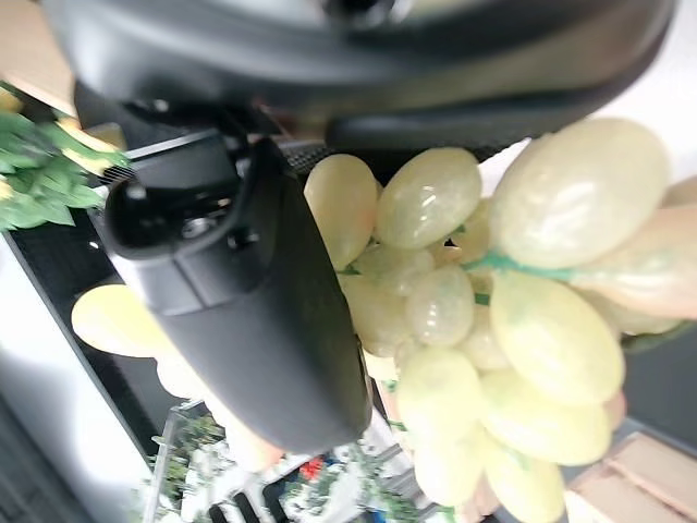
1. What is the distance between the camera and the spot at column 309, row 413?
Approx. 7.9 cm
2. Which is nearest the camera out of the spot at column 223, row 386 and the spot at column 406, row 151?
The spot at column 223, row 386
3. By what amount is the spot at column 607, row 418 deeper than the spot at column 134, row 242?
Approx. 2.9 cm
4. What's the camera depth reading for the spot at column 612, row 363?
Approx. 8.0 cm
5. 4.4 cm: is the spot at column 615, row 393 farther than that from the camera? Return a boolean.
True
